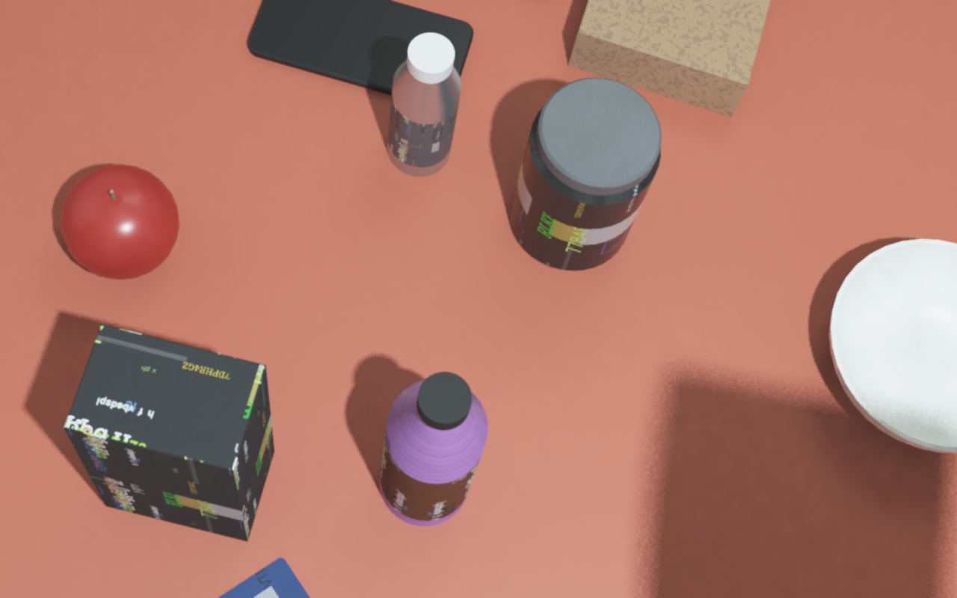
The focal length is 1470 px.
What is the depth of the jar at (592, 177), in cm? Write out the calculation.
Real span ≈ 8.2 cm
Endpoints: (525, 148), (643, 199)
Span in the image = sqrt((643 - 525)^2 + (199 - 148)^2) = 129 px
Distance from the camera = focal length * real span / span in the image = 1470 * 8.2 / 129 = 93.4 cm
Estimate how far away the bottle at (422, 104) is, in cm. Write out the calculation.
Real span ≈ 4.4 cm
Endpoints: (391, 100), (457, 109)
Span in the image = sqrt((457 - 391)^2 + (109 - 100)^2) = 67 px
Distance from the camera = focal length * real span / span in the image = 1470 * 4.4 / 67 = 96.5 cm
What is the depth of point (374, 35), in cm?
108.6
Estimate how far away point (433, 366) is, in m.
1.000
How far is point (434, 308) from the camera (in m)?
1.017
